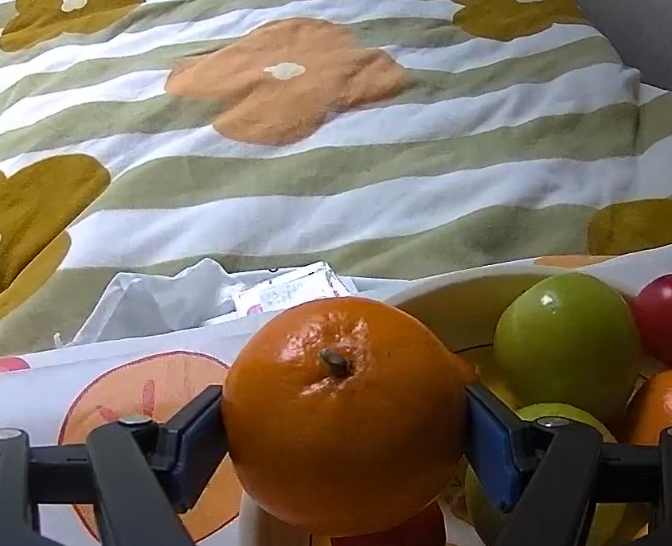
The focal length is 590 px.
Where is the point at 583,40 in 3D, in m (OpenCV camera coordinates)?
(0.335, -0.315, 0.712)

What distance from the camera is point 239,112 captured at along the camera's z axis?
647 mm

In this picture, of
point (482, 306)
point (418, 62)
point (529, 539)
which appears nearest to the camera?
point (529, 539)

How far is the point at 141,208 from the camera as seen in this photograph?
21.55 inches

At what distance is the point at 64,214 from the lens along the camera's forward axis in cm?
54.8

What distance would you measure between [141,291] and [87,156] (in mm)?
302

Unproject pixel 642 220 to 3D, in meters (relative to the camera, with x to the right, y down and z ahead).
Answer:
(0.305, -0.052, 0.533)

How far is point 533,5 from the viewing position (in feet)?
2.634

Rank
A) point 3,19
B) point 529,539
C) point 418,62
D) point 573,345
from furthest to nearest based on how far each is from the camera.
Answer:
point 3,19 → point 418,62 → point 573,345 → point 529,539

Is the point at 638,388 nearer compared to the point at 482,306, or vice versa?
the point at 638,388

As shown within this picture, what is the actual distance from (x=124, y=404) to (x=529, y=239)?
40.0 cm

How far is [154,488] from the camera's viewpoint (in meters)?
0.081

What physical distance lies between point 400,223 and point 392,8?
1.460 feet

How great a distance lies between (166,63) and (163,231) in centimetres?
31.9

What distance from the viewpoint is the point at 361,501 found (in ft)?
0.385

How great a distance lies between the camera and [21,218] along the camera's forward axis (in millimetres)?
551

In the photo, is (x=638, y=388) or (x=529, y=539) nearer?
(x=529, y=539)

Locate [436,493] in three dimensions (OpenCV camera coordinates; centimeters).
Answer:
(2.3, 5.0, 12.7)

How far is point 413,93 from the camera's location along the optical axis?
2.234 ft

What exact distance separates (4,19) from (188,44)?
1.348 ft

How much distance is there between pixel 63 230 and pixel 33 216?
54 mm

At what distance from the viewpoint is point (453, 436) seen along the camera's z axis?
0.406ft

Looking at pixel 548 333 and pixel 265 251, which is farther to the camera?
pixel 265 251
